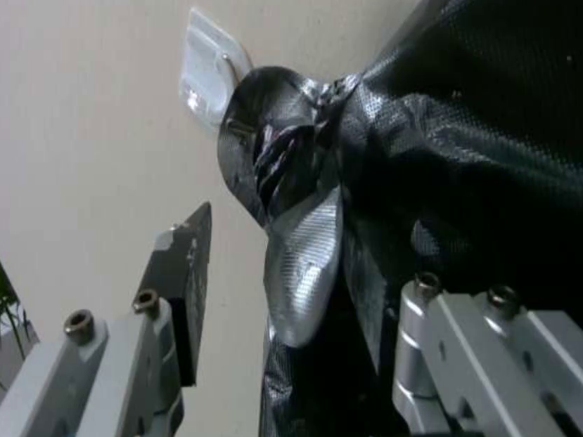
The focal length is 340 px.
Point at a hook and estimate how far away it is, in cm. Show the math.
Location: (207, 72)
Endpoints: (185, 102), (225, 31)
Size in the image = √((225 - 185)² + (102 - 31)²) = 81 px
True size ≈ 4.8 cm
Distance = focal length × true size / size in the image = 340 × 4.8 / 81 = 20.1 cm
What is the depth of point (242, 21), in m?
0.180
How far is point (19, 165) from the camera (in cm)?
46.0
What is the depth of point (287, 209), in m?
0.130
